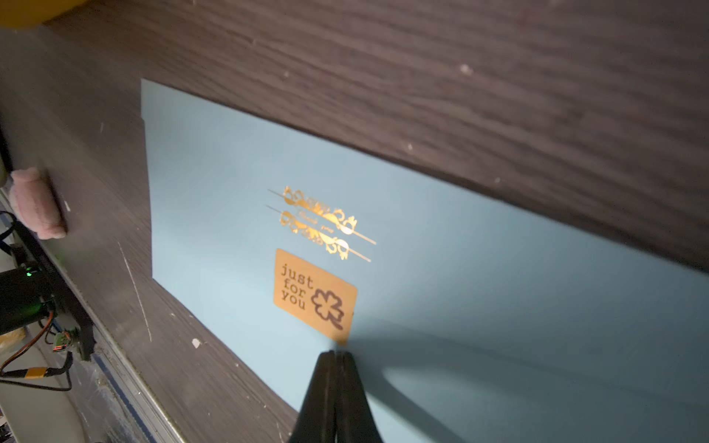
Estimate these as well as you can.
Which of the gripper's sides, left or right, faces away from the light blue envelope from the wrist camera's view? Answer: Left.
Which way should the camera pan to bring the light blue envelope to the middle of the frame: right or left? Answer: Right.
